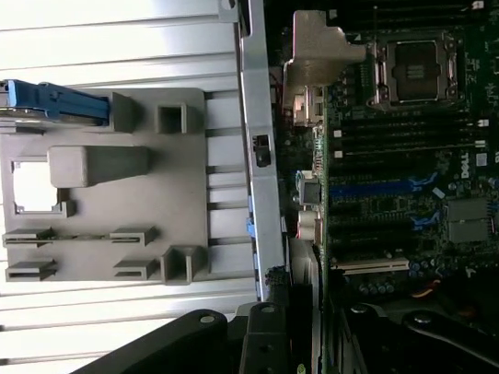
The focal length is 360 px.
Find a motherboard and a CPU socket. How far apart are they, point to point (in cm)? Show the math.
Motherboard: pixel (432, 135), depth ≈ 37.4 cm
CPU socket: pixel (416, 63), depth ≈ 36.6 cm
Gap across the image ≈ 7.5 cm
Depth gap = 37.4 − 36.6 = 0.8 cm
Distance = √(gap across the image² + depth gap²) = √(7.5² + 0.8²) = 7.5 cm
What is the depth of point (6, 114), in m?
0.243
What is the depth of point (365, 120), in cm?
37.1
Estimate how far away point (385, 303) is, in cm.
38.0
